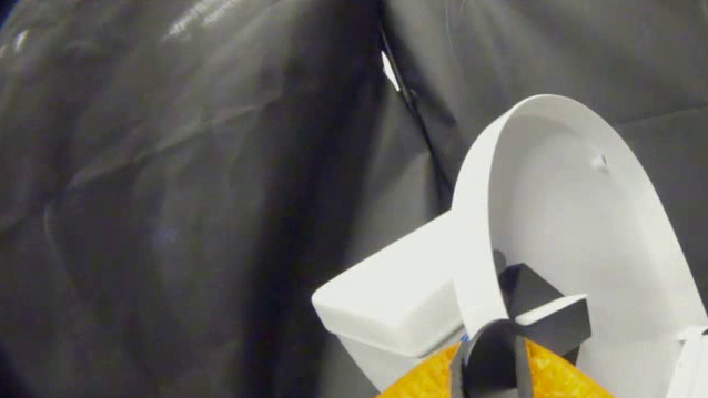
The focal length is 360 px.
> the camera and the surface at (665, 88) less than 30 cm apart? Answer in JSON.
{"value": false}
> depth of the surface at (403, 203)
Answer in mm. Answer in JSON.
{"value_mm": 564}
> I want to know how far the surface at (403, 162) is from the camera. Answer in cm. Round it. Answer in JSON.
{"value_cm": 60}
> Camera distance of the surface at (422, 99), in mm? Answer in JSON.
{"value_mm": 638}
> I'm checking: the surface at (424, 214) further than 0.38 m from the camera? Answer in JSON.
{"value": true}
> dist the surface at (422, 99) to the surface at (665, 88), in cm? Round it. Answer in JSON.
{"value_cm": 43}
